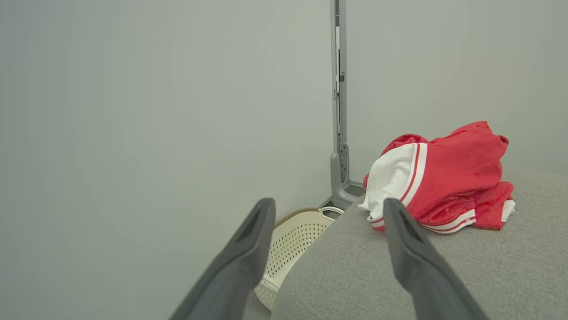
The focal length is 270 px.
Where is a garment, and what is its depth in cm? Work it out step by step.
Position in the image: (439, 174)
Edges: (364, 185), (501, 174)
Apparent span = sqrt((501 - 364)^2 + (185 - 174)^2) = 137 px
Actual span ≈ 18.5 cm
Depth = focal length * actual span / apparent span = 270 * 18.5 / 137 = 36.5 cm
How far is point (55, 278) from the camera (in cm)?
38.2
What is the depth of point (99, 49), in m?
0.364
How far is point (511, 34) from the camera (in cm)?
65.4
